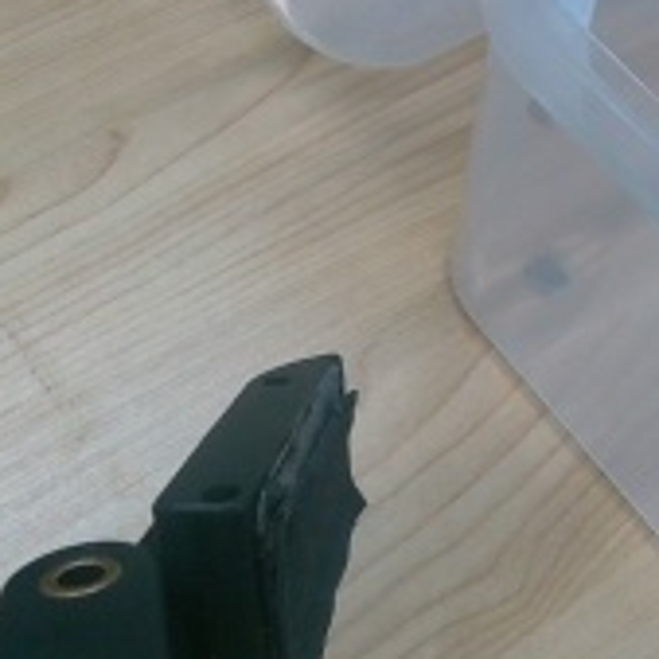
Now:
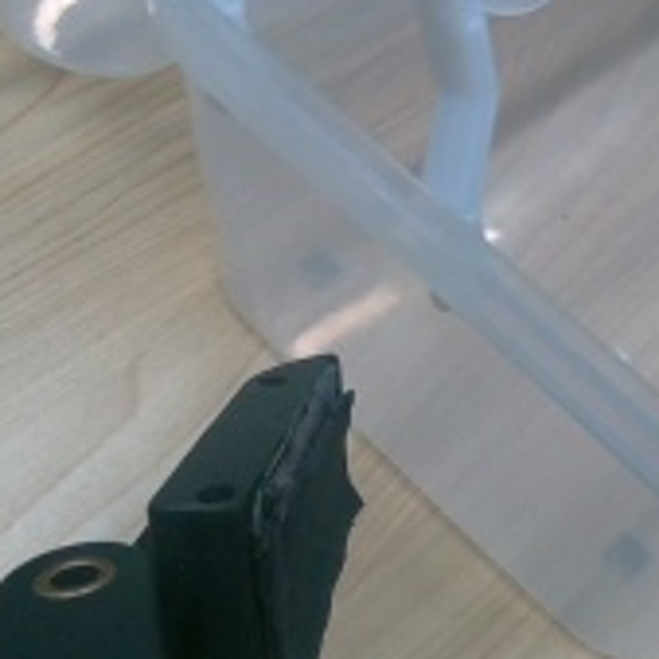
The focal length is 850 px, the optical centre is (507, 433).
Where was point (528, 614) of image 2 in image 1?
out of view
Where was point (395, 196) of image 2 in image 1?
out of view
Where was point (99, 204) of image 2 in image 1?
[336, 191]
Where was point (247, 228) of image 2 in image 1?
[509, 234]
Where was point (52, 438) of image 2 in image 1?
hidden
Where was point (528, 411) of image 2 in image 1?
out of view
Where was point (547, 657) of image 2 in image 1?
out of view
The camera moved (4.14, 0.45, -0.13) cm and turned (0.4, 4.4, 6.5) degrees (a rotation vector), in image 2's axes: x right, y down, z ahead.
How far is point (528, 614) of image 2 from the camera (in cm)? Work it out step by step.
In image 1: out of view, so can't triangulate
Depth ≈ 21.7 cm
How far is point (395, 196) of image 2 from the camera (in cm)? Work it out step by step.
In image 1: out of view, so can't triangulate
Depth ≈ 13.8 cm
